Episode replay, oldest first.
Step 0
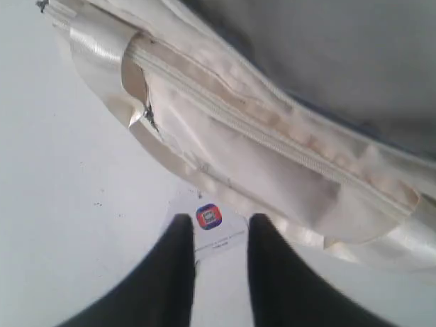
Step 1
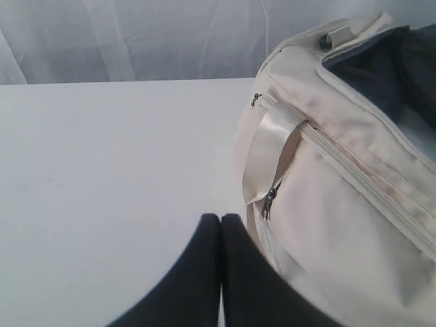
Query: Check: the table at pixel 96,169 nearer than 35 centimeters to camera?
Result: nope
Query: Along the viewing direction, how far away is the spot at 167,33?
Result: The spot at 167,33 sits about 73.6 centimeters away.
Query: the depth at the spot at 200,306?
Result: Looks like 6.8 centimeters.
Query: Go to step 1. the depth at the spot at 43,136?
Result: That's 62.4 centimeters.
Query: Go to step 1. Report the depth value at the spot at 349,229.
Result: Somewhere near 31.5 centimeters.
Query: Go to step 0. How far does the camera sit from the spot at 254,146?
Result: 22.5 centimeters, roughly.
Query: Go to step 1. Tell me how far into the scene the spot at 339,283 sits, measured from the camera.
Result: About 33.4 centimeters from the camera.
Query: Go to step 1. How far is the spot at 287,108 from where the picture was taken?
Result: 36.5 centimeters.
